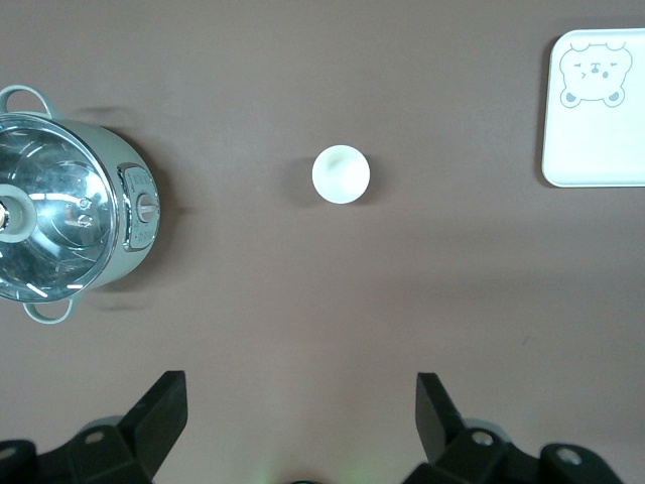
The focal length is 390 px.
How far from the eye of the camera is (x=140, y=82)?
0.59 metres

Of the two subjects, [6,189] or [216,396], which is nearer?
[6,189]

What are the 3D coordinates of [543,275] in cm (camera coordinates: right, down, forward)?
(34.8, 4.7, 62.0)

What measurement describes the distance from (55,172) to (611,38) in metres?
0.82

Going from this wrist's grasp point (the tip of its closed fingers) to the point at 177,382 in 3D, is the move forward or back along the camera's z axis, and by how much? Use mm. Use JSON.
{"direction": "back", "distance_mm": 19}

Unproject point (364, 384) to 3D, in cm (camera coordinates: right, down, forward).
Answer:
(6.5, 23.4, 66.0)

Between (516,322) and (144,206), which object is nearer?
(144,206)

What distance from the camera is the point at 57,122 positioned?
0.48 meters

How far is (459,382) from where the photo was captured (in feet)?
2.15

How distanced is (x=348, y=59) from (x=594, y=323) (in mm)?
572

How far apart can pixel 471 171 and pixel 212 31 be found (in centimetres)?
44.4

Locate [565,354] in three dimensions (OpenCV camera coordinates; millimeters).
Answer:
(397, 178, 639)

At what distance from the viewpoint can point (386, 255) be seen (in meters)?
0.62

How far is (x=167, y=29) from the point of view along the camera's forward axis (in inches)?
22.83

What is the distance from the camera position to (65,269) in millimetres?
548

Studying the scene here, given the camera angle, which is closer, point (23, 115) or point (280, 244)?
point (23, 115)

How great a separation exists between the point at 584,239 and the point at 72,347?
865 mm

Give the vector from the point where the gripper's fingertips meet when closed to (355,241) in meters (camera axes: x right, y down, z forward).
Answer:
(0.057, -0.070, 0.457)

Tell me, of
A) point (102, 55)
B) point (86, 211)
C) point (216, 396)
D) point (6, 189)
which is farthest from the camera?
point (216, 396)

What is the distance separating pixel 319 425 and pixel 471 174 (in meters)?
0.49

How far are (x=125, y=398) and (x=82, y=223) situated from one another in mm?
325

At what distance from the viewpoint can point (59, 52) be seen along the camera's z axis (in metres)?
0.59

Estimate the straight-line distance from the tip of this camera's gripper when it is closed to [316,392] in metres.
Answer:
0.54

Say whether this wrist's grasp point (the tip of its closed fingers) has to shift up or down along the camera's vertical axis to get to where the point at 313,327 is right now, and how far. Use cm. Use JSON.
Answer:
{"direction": "down", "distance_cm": 7.1}

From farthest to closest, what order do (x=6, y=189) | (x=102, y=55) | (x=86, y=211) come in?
(x=102, y=55)
(x=86, y=211)
(x=6, y=189)

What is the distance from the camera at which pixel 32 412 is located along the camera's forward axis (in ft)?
2.26

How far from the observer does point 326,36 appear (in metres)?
0.57
